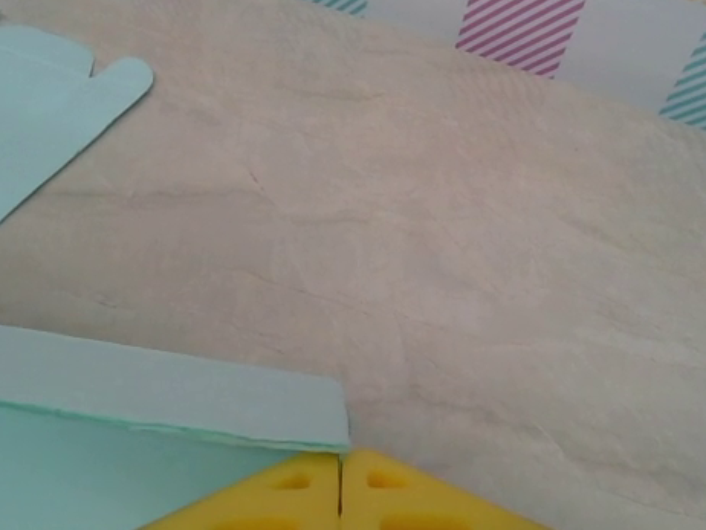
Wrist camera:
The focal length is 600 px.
**need distance point (547, 295) to point (104, 222)
a) 0.222 m b) 0.998 m c) 0.105 m d) 0.471 m**
a

**need distance point (349, 40) to point (58, 101)
a) 0.232 m b) 0.125 m c) 0.431 m**
a

**need distance point (566, 242) to point (289, 312)
a) 0.165 m b) 0.339 m**
a

